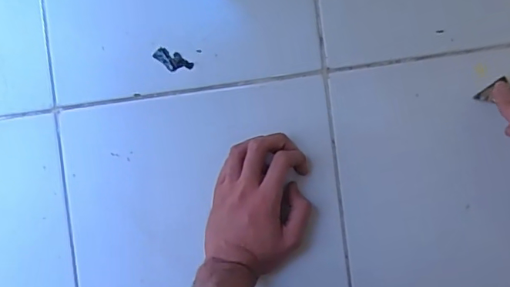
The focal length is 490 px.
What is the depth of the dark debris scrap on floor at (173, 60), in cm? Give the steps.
Endpoints: (159, 47), (190, 69)
Actual span: about 4.1 cm
Span in pixels = sqrt((190 - 159)^2 + (69 - 47)^2) = 38 px
Distance from the camera = focal length * actual span / span in pixels = 490 * 4.1 / 38 = 52.9 cm
